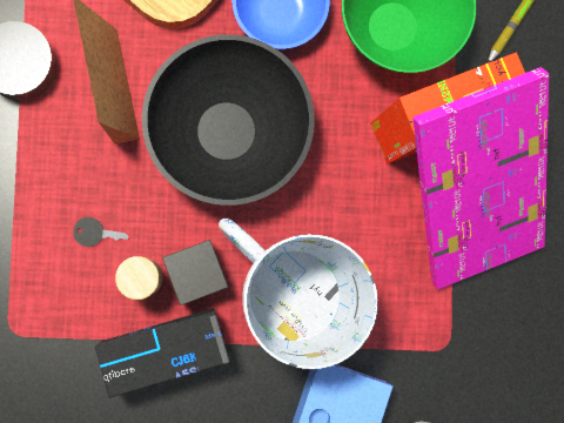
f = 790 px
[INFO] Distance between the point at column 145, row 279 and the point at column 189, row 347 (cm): 6.2
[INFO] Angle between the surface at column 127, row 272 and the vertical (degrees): 90
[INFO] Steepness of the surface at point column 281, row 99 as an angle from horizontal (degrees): 51
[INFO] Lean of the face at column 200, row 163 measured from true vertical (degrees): 49
